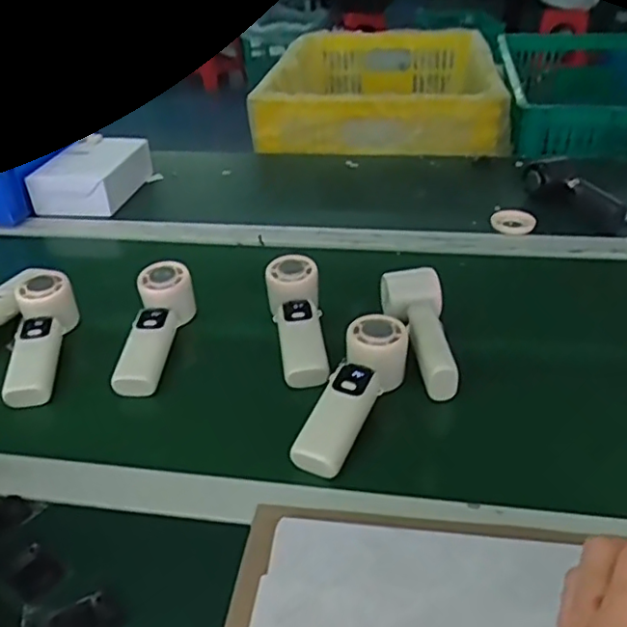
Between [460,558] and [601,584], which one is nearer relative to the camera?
[601,584]

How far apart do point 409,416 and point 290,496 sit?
0.507 ft

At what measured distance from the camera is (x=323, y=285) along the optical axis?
0.769 metres

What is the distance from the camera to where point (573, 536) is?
1.385 feet

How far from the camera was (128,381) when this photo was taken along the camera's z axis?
0.577 meters

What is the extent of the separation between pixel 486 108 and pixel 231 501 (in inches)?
33.41

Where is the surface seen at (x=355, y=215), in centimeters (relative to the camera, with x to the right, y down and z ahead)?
(6.5, -15.1, 95.3)

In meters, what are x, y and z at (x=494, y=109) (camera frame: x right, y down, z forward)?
(0.314, -0.354, 1.068)

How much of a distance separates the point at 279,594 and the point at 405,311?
1.045ft

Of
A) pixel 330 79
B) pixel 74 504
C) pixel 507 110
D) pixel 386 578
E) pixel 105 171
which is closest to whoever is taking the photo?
pixel 386 578

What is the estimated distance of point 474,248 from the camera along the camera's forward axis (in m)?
0.813

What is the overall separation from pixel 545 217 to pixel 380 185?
10.41 inches

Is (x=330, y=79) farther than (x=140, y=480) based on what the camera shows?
Yes

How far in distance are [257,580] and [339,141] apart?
890mm

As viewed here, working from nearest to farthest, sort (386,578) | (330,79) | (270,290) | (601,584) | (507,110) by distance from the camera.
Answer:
(601,584) < (386,578) < (270,290) < (507,110) < (330,79)

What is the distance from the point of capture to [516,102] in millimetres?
1128

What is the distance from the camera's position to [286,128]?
3.723 ft

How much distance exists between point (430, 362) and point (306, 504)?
0.184 meters

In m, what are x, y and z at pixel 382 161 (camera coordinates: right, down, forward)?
(0.118, -0.260, 1.053)

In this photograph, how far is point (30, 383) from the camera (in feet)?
1.893

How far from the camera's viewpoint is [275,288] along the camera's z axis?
659 mm

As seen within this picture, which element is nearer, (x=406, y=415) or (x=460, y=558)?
(x=460, y=558)

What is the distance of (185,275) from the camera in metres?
0.672
